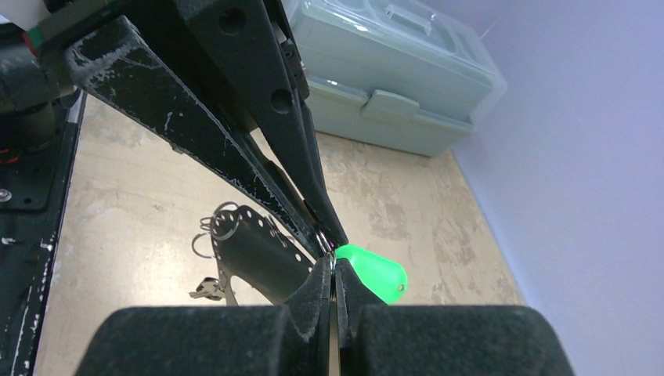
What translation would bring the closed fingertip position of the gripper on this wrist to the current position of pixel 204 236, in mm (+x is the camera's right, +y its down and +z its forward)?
(-167, 30, 280)

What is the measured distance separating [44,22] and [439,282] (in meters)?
0.57

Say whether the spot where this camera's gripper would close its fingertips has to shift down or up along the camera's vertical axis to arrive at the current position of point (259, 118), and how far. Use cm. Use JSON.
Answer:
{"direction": "up", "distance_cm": 5.2}

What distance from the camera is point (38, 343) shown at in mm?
305

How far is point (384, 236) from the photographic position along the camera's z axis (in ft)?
1.85

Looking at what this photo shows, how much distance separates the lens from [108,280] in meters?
0.35

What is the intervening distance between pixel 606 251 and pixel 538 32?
440 mm

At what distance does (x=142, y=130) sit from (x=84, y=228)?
0.521ft

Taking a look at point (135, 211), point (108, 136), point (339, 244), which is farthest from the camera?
point (108, 136)

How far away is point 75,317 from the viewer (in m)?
0.33

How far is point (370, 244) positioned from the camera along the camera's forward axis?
21.32 inches

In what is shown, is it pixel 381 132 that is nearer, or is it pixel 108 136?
pixel 108 136

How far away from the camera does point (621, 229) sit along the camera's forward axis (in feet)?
1.77

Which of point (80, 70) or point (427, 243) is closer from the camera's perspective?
point (80, 70)

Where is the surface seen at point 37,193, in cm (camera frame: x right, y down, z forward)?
(-32.4, 0.1, 36.1)

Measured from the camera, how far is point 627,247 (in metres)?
0.53

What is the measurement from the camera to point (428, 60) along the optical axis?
53.2 cm

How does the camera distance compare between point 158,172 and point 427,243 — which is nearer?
point 158,172

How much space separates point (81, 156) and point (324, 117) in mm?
349

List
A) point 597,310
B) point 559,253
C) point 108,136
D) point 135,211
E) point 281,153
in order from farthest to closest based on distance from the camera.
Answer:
point 559,253, point 597,310, point 108,136, point 135,211, point 281,153

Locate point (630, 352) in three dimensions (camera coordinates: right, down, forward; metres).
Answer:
(0.450, 0.247, 0.518)

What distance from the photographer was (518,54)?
71.0 centimetres

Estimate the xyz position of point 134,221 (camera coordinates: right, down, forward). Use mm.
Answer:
(-242, 34, 400)

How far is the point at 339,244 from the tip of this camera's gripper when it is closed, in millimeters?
12

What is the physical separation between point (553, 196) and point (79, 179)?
74.8 cm

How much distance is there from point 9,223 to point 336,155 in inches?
17.38

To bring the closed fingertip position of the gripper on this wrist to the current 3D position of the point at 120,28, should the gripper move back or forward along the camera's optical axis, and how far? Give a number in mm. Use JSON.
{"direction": "back", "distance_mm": 58}
